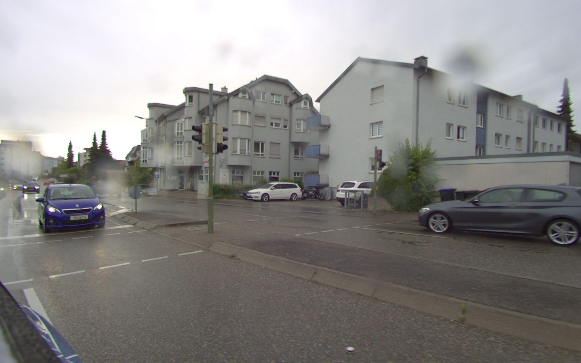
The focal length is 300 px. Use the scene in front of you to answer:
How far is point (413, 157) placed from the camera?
52.0ft

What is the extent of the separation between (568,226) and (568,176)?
6164 millimetres

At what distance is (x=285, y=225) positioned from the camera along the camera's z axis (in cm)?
1063

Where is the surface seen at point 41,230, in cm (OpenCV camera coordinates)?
(-742, 146, 914)

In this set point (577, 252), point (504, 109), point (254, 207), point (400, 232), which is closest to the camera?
point (577, 252)

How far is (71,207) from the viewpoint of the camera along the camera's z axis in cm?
921

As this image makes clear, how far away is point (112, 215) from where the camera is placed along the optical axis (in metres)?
13.9

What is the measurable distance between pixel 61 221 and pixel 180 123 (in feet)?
98.5

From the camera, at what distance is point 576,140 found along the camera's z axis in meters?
49.4

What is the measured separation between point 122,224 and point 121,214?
3828 millimetres

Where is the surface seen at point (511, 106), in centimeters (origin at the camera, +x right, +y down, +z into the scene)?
(2059, -658, 2762)

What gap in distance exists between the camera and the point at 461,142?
2335cm

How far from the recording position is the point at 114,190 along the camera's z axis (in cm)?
3019

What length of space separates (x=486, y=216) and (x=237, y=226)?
290 inches

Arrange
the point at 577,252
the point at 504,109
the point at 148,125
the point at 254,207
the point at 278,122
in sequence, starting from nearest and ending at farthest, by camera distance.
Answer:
the point at 577,252 → the point at 254,207 → the point at 504,109 → the point at 278,122 → the point at 148,125

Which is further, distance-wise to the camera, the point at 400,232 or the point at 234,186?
the point at 234,186

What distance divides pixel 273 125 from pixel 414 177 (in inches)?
862

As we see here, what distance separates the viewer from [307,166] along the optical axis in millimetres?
37309

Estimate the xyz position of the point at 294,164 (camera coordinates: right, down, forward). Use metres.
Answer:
(0.99, -1.93, 36.28)

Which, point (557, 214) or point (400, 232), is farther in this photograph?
point (400, 232)

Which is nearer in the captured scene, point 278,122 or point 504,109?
point 504,109

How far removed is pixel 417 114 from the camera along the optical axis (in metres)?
20.5

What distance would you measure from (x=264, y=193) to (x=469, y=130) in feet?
55.3
